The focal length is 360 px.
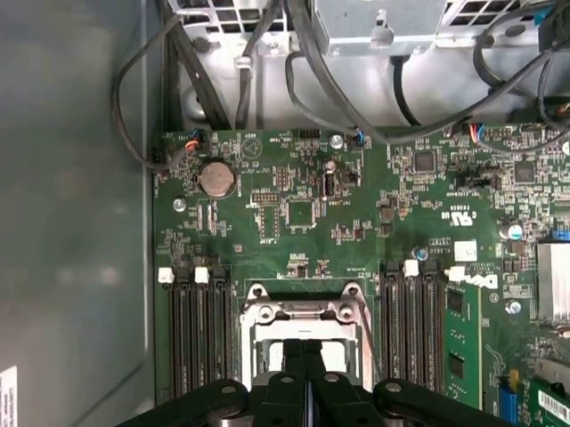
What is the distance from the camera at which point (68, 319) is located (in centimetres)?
13.7

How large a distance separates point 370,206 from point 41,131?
163mm

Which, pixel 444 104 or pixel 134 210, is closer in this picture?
pixel 134 210

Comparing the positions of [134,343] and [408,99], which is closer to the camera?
[134,343]

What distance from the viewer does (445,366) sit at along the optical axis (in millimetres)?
196

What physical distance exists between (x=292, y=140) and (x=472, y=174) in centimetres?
10.8

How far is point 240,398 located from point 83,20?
164mm

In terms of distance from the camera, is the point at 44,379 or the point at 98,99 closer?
the point at 44,379

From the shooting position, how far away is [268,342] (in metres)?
0.204

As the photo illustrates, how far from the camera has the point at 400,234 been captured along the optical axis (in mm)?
207

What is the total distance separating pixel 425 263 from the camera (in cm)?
19.0

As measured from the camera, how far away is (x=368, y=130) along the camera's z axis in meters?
0.182

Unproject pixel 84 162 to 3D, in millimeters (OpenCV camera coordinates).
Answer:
(-85, -24, 149)

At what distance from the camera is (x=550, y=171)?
0.673 ft

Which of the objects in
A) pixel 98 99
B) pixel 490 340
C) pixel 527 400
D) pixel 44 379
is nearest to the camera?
pixel 44 379

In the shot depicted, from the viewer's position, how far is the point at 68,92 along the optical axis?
14.0 cm

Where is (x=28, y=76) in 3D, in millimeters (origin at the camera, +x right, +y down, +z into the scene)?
(-87, -48, 119)

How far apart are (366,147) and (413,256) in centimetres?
7.0

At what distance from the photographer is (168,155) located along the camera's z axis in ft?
0.699

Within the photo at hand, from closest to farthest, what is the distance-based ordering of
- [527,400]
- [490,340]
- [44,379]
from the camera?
[44,379], [527,400], [490,340]

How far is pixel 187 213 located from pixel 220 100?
0.254 feet

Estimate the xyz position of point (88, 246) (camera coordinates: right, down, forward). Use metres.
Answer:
(-0.084, 0.013, 0.152)

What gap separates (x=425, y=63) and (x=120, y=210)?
0.662 ft
